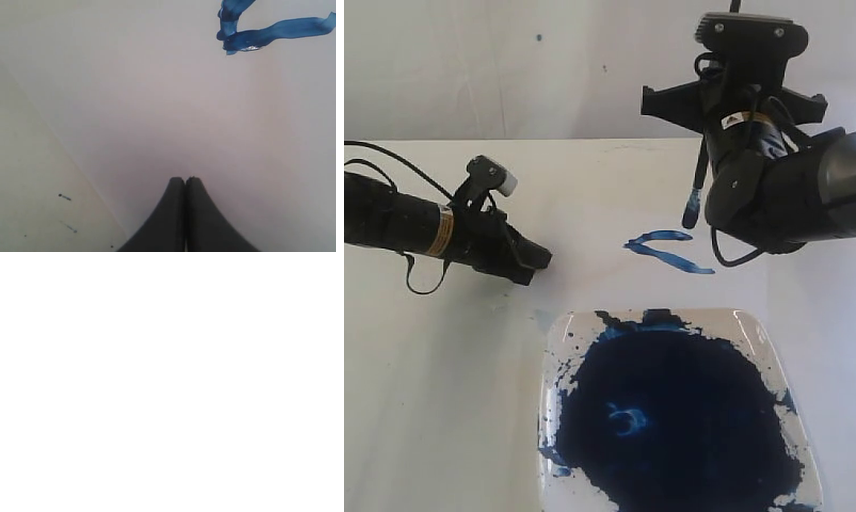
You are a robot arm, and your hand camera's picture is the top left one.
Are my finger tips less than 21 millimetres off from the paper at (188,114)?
no
